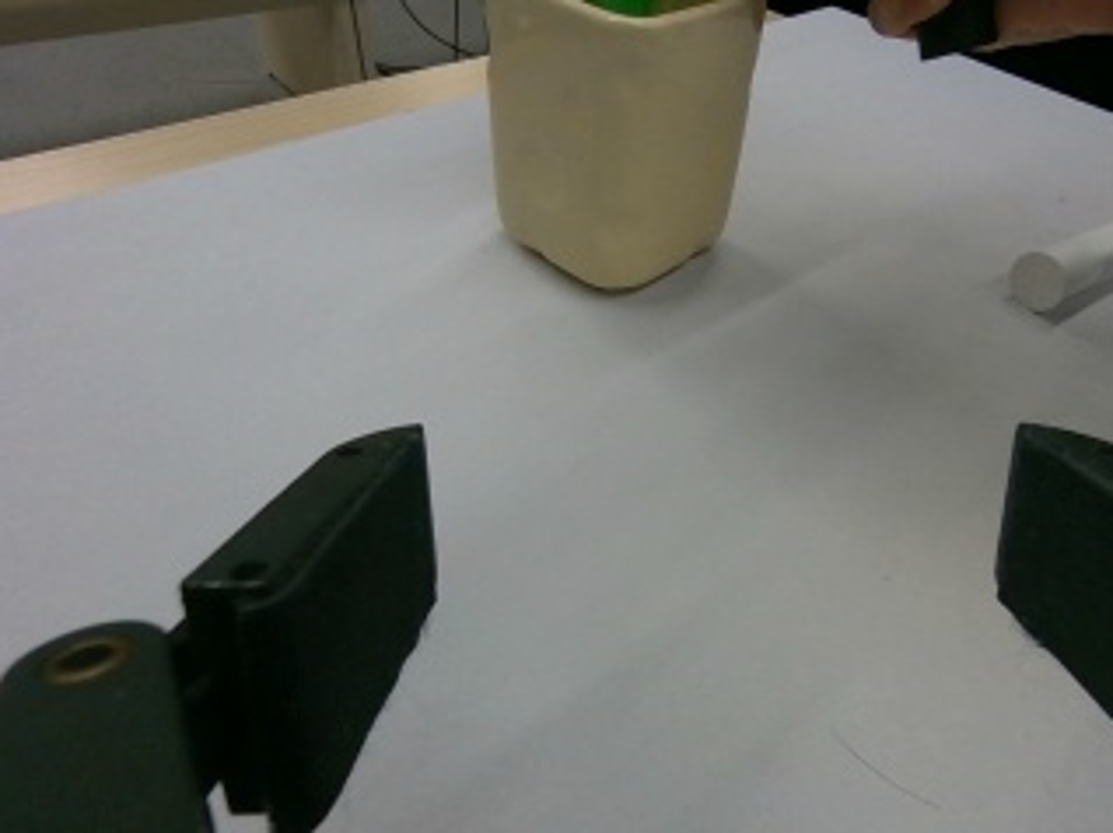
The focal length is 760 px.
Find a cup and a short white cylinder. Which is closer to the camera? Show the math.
Cup: pixel (628, 138), depth ≈ 26.1 cm
Short white cylinder: pixel (1086, 260), depth ≈ 33.3 cm
Depths: 26.1 < 33.3
Answer: cup
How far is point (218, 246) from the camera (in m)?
0.317
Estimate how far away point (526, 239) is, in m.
0.321
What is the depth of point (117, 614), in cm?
19.7
